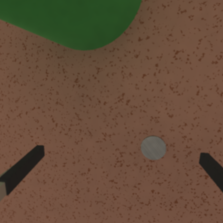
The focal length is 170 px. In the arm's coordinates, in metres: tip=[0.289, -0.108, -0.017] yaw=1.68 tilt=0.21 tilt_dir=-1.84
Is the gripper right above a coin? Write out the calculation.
Coin: at (153, 148)
Going straight down, the gripper lands at: (126, 143)
Error right in the image ~ 0.022 m
Error up in the image ~ 0.000 m
Image right, in the arm's axes = (cos(yaw), sin(yaw)) = (cos(1.68), sin(1.68)) = (-0.109, 0.994)
Image up, in the arm's axes = (-sin(yaw), cos(yaw)) = (-0.994, -0.109)
Move = error right * image right + error up * image up = 0.022 * (-0.109, 0.994) + 0.000 * (-0.994, -0.109) = (-0.002, 0.022) m
Goal = tip + move = (0.289, -0.108) + (-0.002, 0.022) = (0.287, -0.086) m
Distance to move = sqrt((-0.002)**2 + 0.022**2) = 0.022 m
Lined up (within 0.02 m)? 0.022 >= 0.02, so no
